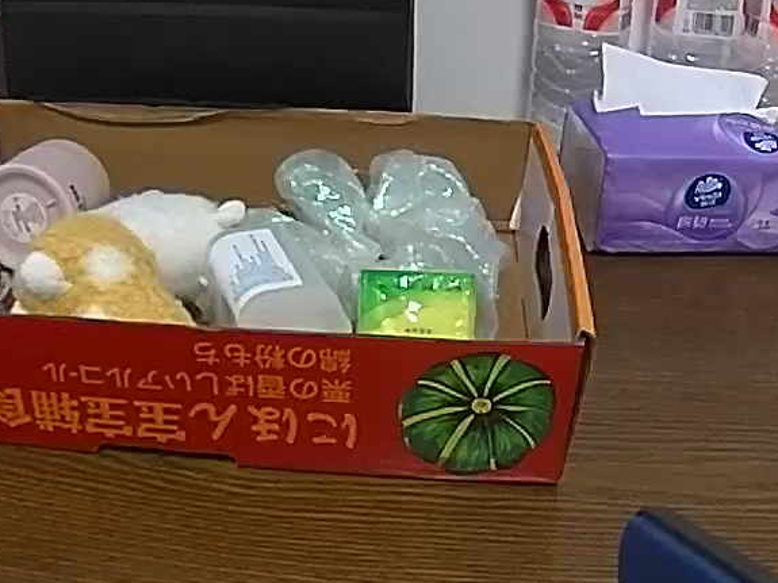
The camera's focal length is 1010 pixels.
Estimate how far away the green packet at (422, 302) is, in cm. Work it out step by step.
Physical size ~ 5.1 cm
Edge pixels: (356, 299), (477, 306)
Size in pixels = sqrt((477 - 356)**2 + (306 - 299)**2) = 121 px
Distance = focal length * physical size / size in pixels = 1010 * 5.1 / 121 = 42.6 cm
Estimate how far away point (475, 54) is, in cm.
69.8
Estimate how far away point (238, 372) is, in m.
0.383
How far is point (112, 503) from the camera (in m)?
0.393
